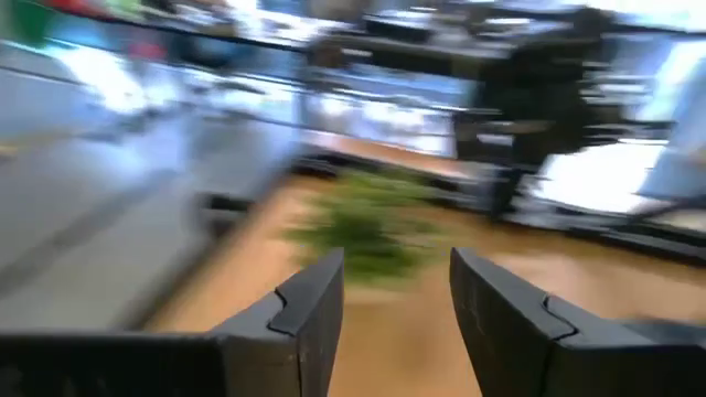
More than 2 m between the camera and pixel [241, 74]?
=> yes
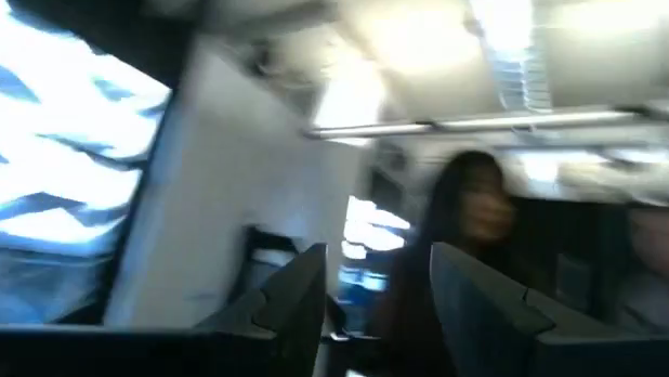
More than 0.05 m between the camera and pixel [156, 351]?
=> no
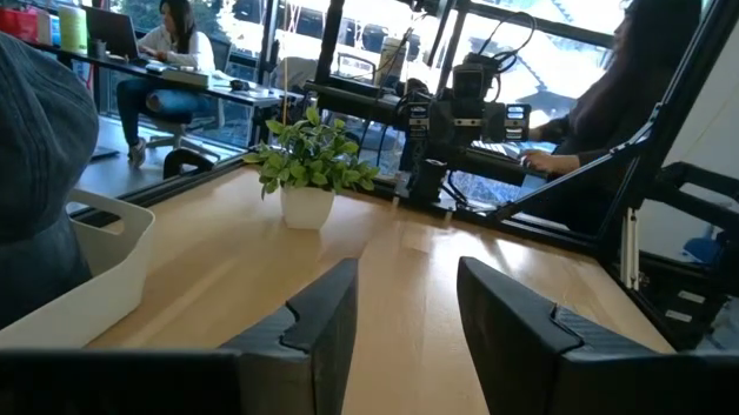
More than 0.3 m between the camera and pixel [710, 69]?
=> yes
